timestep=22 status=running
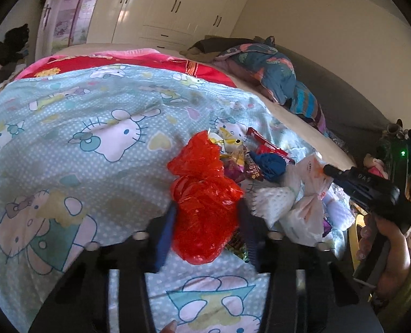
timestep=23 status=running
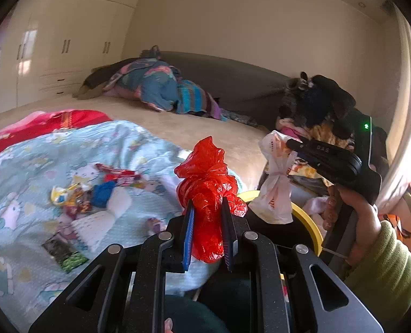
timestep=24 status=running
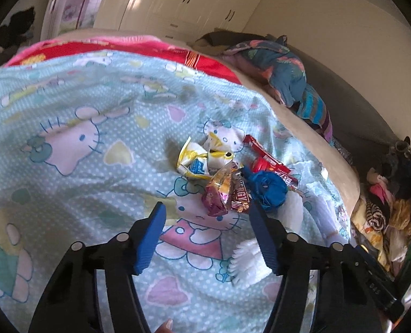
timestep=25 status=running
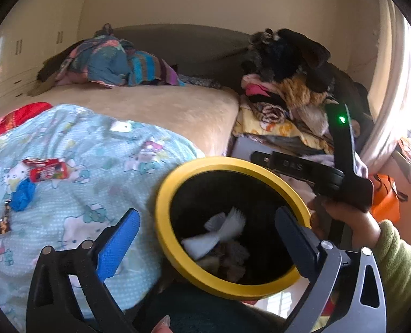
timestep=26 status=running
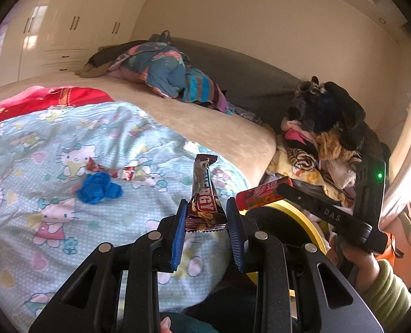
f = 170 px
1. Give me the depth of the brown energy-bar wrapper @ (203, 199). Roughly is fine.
It's roughly 12 centimetres from the lens.
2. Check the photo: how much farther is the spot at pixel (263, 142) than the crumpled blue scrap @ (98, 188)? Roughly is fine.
Close to 71 centimetres.
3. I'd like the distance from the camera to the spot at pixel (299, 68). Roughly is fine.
Estimated at 135 centimetres.
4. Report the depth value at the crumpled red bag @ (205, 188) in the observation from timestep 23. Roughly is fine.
12 centimetres.
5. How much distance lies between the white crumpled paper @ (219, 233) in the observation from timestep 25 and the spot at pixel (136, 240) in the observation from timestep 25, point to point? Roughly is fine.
About 21 centimetres.
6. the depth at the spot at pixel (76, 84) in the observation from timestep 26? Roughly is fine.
Maybe 83 centimetres.
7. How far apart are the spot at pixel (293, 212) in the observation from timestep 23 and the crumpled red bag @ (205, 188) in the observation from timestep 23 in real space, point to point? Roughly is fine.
My estimate is 40 centimetres.
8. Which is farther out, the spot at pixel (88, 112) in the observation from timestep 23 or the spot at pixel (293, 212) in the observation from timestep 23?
Probably the spot at pixel (88, 112) in the observation from timestep 23.
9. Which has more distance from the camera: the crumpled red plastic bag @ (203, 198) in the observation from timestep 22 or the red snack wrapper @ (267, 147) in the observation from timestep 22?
The red snack wrapper, it's more distant.
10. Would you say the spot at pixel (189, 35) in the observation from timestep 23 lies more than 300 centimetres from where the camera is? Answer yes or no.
No.
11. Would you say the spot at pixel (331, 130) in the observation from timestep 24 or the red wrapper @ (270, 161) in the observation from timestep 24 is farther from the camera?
The spot at pixel (331, 130) in the observation from timestep 24 is deeper.
